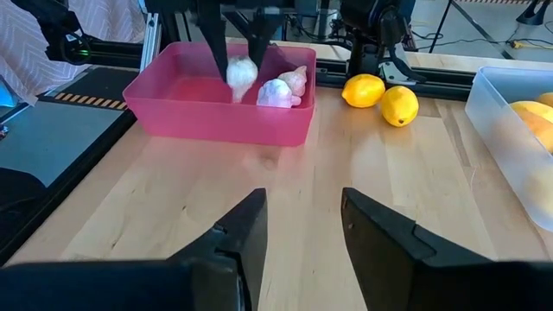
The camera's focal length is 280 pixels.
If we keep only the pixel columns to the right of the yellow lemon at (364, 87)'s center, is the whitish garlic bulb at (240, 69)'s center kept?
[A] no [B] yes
[A] no
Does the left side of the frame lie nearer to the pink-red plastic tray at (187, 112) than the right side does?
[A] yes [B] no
[A] yes
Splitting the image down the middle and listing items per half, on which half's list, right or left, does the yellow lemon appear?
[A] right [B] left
[A] right
